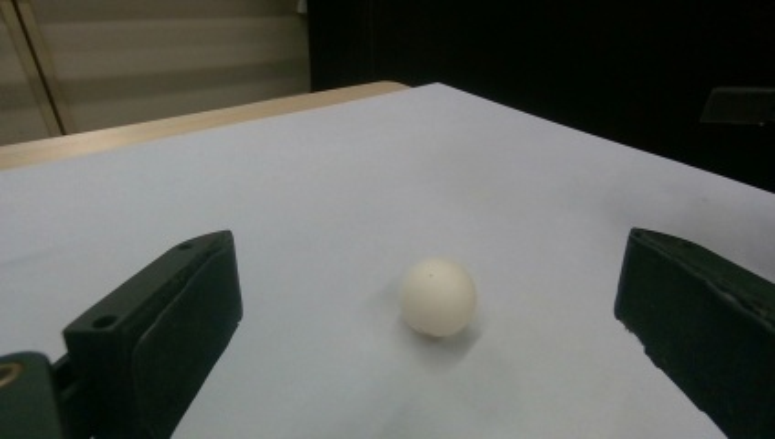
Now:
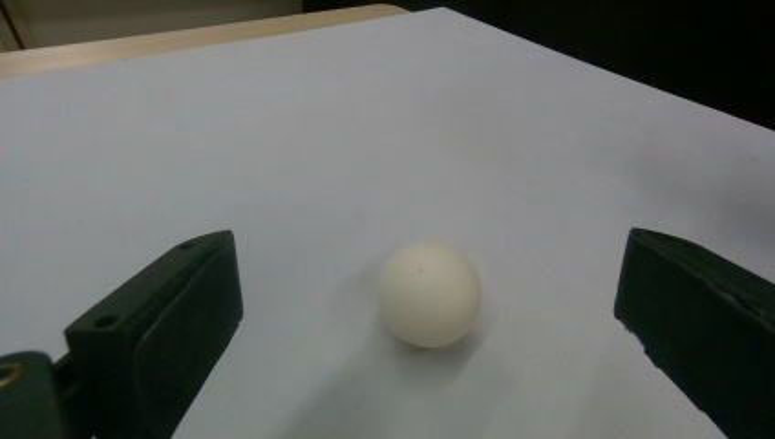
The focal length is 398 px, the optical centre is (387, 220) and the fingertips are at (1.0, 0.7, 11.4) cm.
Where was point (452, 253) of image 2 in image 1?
[455, 265]
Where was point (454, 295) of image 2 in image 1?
[456, 294]
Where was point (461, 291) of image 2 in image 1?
[462, 292]
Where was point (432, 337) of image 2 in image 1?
[440, 324]
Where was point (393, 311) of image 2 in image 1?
[410, 306]
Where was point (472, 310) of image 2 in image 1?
[470, 306]
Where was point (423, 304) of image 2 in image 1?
[433, 298]
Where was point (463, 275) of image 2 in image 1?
[463, 281]
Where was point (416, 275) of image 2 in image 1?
[427, 279]
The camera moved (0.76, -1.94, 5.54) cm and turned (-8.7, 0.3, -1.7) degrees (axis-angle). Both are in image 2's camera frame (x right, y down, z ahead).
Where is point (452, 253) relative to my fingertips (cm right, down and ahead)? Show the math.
In image 1: (455, 265)
Lens distortion: small
With the camera's turn undone = (455, 265) rotated by (8.7, -0.3, 1.7) degrees = (452, 206)
Disparity in y = 206 - 253 = -47 px
Pixels from centre = 206 - 220 = -14 px
Depth = (focal length * move down - pixels from centre * move ahead) / disparity = (398 * (-1.94) - (-14) * 5.54) / (-47) = (-772.12 - (-77.56)) / (-47) = -694.56 / (-47) = 14.8 cm
Right of the camera = (x - centre x) * depth / focal length = (452 - 387) * 14.8 / 398 = 2.4 cm
Down from the camera = (y - centre y) * depth / focal length = (253 - 220) * 14.8 / 398 = 1.2 cm
Offset = (right, down, depth) - fingertips = (2.4, 1.2, 14.8) - (1.0, 0.7, 11.4) = (1.4, 0.5, 3.4) cm
Would the fingertips close on that exact spot? no
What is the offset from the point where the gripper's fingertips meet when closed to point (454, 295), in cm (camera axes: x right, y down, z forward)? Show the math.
In image 1: (456, 294)
Lens distortion: small
With the camera's turn undone = (456, 294) rotated by (8.7, -0.3, 1.7) degrees = (451, 235)
Disparity in y = 235 - 295 = -60 px
Pixels from centre = 235 - 220 = 15 px
Depth = (focal length * move down - pixels from centre * move ahead) / disparity = (398 * (-1.94) - 15 * 5.54) / (-60) = (-772.12 - 83.1) / (-60) = -855.22 / (-60) = 14.3 cm
Right of the camera = (x - centre x) * depth / focal length = (454 - 387) * 14.3 / 398 = 2.4 cm
Down from the camera = (y - centre y) * depth / focal length = (295 - 220) * 14.3 / 398 = 2.7 cm
Offset = (right, down, depth) - fingertips = (2.4, 2.7, 14.3) - (1.0, 0.7, 11.4) = (1.4, 2.0, 2.9) cm
Would the fingertips close on that exact spot? no
